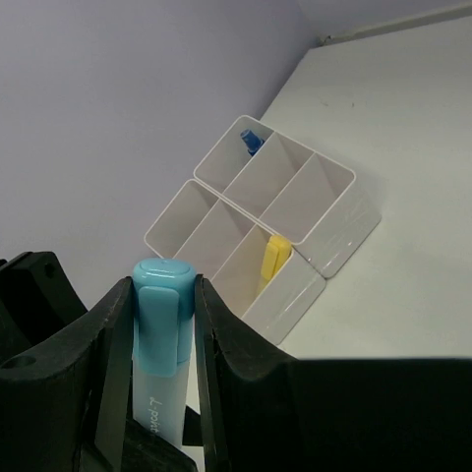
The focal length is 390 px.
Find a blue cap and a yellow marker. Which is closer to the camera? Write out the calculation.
Blue cap: pixel (162, 280), depth ≈ 13.9 cm
Yellow marker: pixel (278, 248), depth ≈ 36.8 cm
Compare the depths: 13.9 < 36.8
Answer: blue cap
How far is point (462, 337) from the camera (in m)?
0.300
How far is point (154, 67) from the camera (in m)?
0.605
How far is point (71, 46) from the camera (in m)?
0.546
